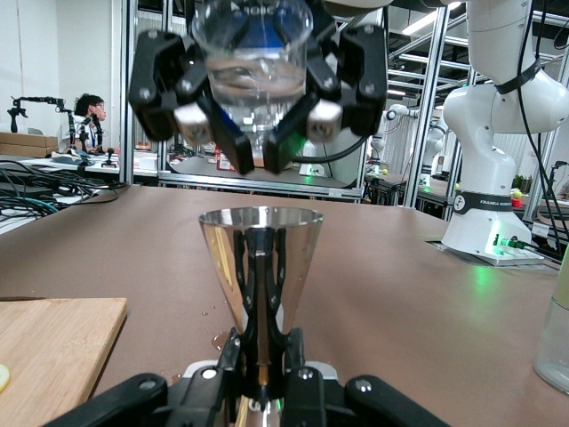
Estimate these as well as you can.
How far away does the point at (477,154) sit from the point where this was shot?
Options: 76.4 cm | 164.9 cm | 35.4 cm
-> 76.4 cm
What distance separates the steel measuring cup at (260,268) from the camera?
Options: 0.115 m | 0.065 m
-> 0.115 m
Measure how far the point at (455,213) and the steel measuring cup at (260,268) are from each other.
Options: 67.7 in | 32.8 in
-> 32.8 in
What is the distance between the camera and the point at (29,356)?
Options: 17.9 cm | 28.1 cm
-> 28.1 cm
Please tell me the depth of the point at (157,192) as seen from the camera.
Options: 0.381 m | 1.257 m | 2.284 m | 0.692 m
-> 1.257 m
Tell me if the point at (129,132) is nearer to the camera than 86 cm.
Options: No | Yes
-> No
